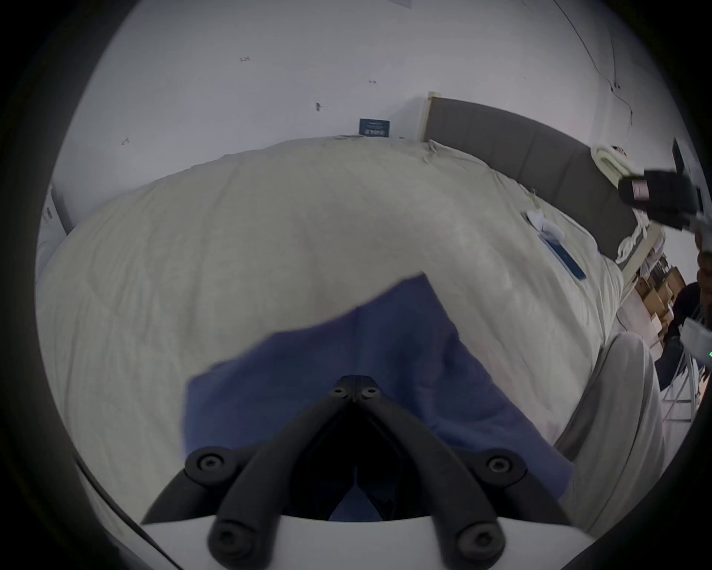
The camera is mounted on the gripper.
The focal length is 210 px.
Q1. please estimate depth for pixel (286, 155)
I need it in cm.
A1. Roughly 57.6 centimeters from the viewpoint.

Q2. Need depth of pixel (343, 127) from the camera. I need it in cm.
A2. Its depth is about 87.0 centimeters.

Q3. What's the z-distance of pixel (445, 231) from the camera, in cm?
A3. Somewhere near 32.3 centimeters.

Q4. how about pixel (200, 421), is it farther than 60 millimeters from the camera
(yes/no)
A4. Yes.

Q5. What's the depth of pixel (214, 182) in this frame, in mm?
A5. 426 millimeters or so.

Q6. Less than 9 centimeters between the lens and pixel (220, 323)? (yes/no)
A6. No.

